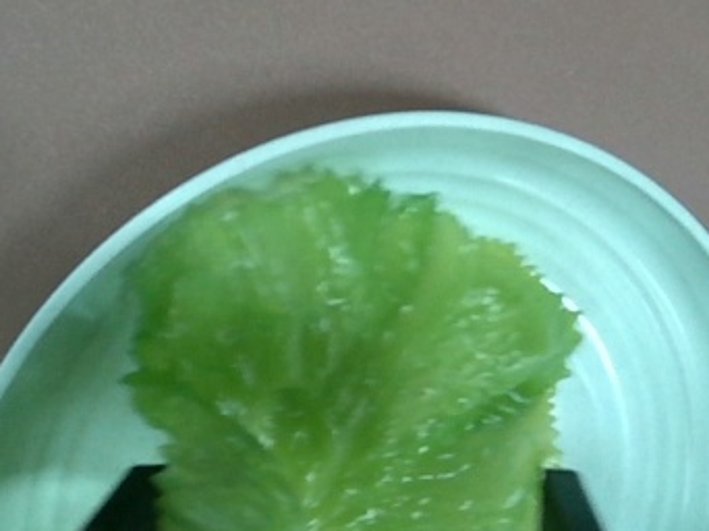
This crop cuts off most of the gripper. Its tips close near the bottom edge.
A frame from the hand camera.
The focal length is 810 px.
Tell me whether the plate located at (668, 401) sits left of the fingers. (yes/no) no
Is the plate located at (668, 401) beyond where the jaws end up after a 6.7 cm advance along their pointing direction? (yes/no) no
